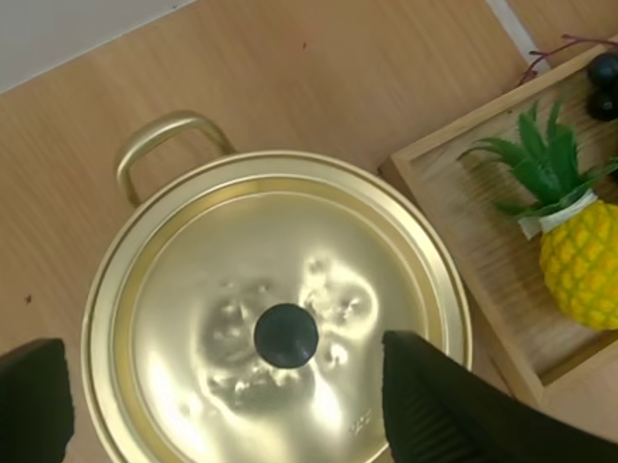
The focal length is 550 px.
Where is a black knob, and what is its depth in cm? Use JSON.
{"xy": [287, 336], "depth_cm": 21.8}
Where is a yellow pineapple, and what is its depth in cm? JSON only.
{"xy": [600, 261], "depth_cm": 27.4}
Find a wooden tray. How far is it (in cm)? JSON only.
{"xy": [474, 203], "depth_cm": 33.0}
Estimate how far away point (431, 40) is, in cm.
35.5
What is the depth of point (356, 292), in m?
0.25
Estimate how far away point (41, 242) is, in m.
0.31
